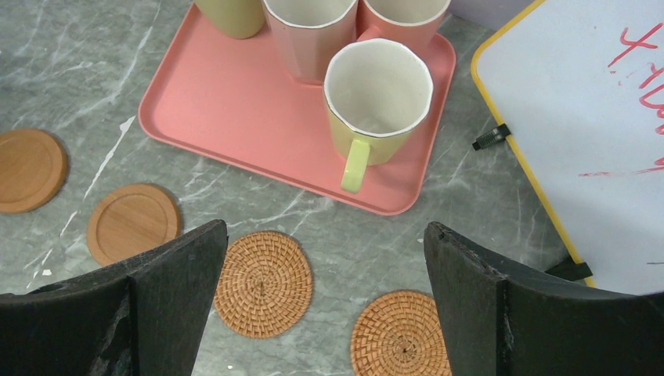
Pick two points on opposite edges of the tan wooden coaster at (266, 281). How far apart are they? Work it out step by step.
Real size ~ 9.9 cm
Edge pixels: (252, 337), (280, 233)
Size in pixels = sqrt((280 - 252)**2 + (337 - 233)**2) = 108 px
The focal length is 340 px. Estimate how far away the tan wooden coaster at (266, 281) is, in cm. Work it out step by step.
Depth = focal length * real size / size in pixels = 340 * 9.9 / 108 = 31.2 cm
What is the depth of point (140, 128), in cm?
36.4
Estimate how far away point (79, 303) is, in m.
0.066
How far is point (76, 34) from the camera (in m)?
0.387
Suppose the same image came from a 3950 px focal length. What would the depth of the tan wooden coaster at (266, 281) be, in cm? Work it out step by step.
Depth = focal length * real size / size in pixels = 3950 * 9.9 / 108 = 362.1 cm
